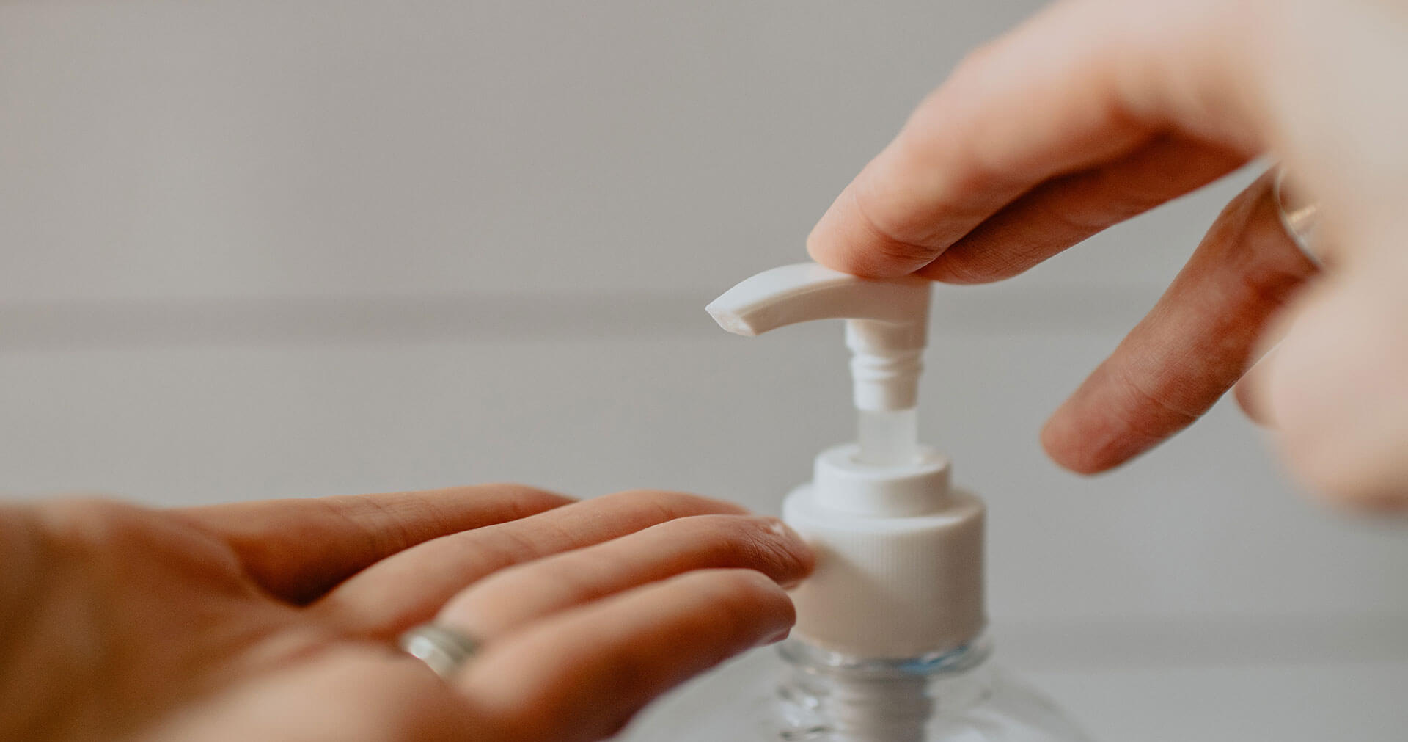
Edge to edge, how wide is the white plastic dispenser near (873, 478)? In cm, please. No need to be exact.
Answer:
About 3 cm.
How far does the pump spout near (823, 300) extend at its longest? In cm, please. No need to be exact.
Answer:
About 4 cm.
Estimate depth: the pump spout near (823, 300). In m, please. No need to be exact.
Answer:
About 0.24 m.
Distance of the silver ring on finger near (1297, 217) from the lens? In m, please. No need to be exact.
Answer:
About 0.23 m.
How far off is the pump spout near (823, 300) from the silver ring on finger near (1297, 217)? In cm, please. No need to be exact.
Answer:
About 8 cm.
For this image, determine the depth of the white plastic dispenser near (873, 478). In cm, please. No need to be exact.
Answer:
About 25 cm.
